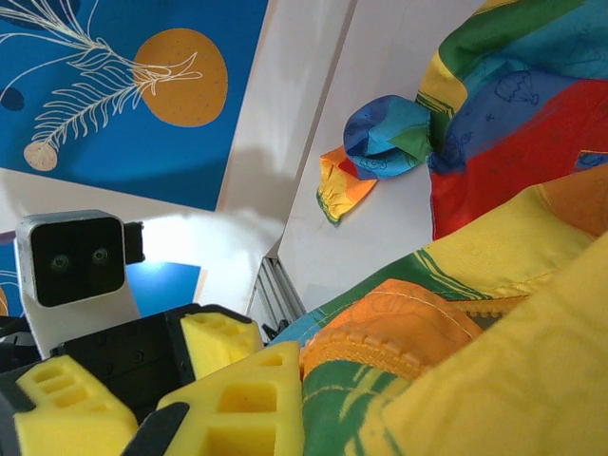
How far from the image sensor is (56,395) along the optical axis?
132 millimetres

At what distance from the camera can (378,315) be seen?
79mm

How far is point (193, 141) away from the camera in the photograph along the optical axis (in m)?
0.689

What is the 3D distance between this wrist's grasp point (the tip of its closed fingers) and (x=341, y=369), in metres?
0.030

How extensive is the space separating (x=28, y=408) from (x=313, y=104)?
2.251 feet

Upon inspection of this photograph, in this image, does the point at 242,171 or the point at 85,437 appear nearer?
the point at 85,437

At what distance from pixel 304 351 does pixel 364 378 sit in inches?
0.91

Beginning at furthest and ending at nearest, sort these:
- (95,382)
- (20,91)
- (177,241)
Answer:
(177,241) → (20,91) → (95,382)

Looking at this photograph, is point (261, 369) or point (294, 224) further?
point (294, 224)

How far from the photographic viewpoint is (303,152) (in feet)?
2.471

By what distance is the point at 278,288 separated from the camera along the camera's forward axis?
0.663 m

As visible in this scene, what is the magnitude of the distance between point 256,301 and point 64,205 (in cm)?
41.2

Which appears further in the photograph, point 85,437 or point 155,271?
point 155,271

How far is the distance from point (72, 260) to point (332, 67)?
2.045 feet

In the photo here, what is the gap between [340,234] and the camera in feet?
1.653

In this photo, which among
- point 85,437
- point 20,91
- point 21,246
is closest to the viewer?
point 85,437

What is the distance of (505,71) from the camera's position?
0.276 metres

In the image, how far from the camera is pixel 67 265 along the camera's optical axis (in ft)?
0.591

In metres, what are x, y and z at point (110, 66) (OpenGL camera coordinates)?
(-0.316, 0.268, -0.611)

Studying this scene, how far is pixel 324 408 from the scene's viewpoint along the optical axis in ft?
0.200

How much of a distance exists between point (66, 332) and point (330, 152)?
416 millimetres

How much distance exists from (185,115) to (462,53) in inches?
19.84

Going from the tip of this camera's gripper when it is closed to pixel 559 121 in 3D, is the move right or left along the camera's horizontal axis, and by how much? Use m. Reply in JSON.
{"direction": "right", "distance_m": 0.156}

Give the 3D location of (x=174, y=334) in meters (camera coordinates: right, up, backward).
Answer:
(-0.071, -0.059, -0.206)

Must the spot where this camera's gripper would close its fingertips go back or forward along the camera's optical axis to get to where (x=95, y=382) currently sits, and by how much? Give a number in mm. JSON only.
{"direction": "forward", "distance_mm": 45}

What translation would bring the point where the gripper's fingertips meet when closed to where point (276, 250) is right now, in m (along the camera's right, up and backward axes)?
(-0.054, -0.013, -0.690)

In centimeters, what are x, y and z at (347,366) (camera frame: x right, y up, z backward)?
(0.8, -2.4, -6.5)
